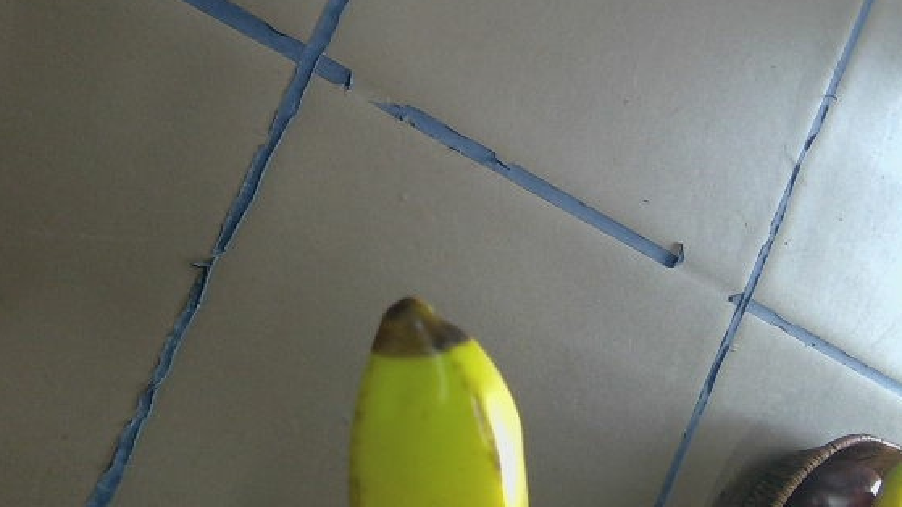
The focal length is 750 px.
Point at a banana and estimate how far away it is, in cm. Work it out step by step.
Pixel: (438, 459)
Opposite edges: (352, 435), (521, 435)
Size in pixels = 521 - 352 = 169 px
True size ≈ 3.2 cm
Distance = focal length · true size / size in pixels = 750 · 3.2 / 169 = 14.2 cm
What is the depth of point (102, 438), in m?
0.342
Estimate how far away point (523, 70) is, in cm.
43.0
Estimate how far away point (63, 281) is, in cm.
32.3
